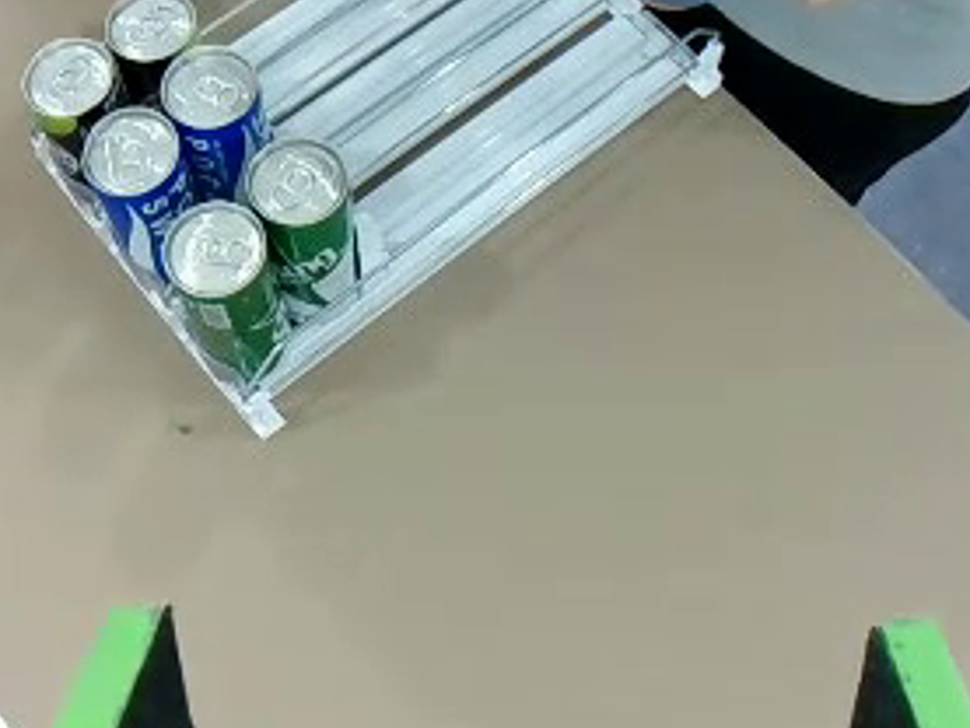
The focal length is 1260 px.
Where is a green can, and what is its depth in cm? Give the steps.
Location: (215, 246)
Endpoints: (184, 302), (276, 279)
Size in the image = sqrt((276 - 184)^2 + (302 - 279)^2) = 95 px
Actual size: about 4.8 cm
Depth = focal length * actual size / size in the image = 1260 * 4.8 / 95 = 63.7 cm
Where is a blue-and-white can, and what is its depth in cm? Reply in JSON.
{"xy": [131, 159], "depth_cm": 62.2}
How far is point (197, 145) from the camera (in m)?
0.643
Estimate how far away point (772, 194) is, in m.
0.791
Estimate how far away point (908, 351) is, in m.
0.753
